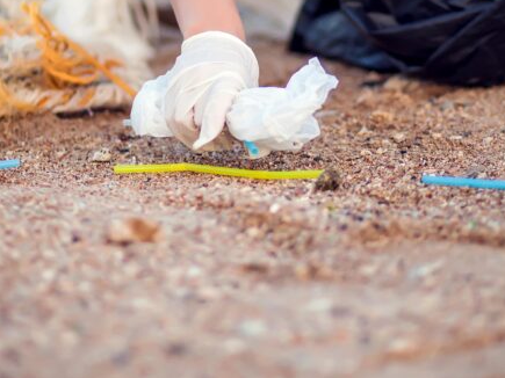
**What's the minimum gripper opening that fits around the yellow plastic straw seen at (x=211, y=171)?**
0.6 cm

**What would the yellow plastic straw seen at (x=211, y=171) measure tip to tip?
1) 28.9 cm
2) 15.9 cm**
2)

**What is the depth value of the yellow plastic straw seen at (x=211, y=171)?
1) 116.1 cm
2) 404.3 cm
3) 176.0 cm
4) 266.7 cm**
1)

